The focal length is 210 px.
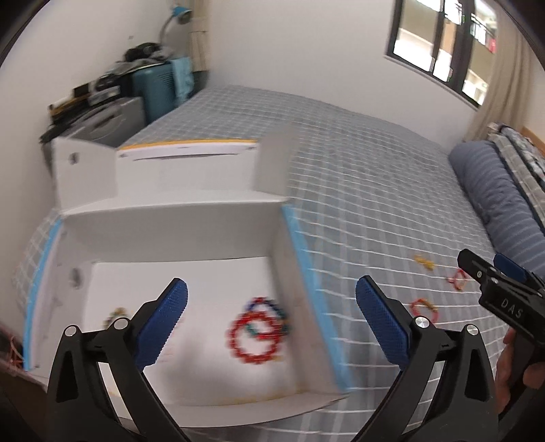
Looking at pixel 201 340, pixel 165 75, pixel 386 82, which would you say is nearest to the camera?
pixel 201 340

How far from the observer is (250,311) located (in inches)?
10.56

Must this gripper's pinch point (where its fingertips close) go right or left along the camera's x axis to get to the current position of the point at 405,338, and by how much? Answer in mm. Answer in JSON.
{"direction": "right", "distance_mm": 52}

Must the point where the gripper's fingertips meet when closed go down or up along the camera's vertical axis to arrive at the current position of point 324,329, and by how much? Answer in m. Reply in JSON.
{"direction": "down", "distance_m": 0.058}

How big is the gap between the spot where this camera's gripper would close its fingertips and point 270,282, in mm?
186

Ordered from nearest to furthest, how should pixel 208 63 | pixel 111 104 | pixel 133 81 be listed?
pixel 111 104 → pixel 133 81 → pixel 208 63

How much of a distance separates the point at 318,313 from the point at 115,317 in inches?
10.90

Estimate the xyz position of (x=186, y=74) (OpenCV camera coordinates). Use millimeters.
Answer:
(-430, -753, 802)

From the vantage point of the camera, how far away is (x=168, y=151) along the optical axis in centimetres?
40.3

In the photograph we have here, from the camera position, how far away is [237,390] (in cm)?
19.2

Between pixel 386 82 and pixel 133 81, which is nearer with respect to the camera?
pixel 133 81

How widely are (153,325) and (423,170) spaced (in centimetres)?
103.8

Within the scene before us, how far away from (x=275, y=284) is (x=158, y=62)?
3.511 ft

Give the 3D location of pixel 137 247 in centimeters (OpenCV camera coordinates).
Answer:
(-19.7, 3.5, 26.3)

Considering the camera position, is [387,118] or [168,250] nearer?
[168,250]

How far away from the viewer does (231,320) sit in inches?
10.15

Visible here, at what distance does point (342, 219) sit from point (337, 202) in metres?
0.06

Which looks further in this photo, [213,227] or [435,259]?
[435,259]

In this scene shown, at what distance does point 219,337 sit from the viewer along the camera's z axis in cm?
23.8

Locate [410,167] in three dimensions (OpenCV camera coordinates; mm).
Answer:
(598, -240, 729)

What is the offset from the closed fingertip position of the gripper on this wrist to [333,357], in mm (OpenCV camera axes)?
(53, 78, 12)

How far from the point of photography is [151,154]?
0.39 meters

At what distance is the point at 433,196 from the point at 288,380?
2.505 feet

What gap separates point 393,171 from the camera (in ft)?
2.19

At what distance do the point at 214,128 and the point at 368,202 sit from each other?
1.925ft

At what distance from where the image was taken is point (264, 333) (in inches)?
9.84

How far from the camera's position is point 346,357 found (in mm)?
233
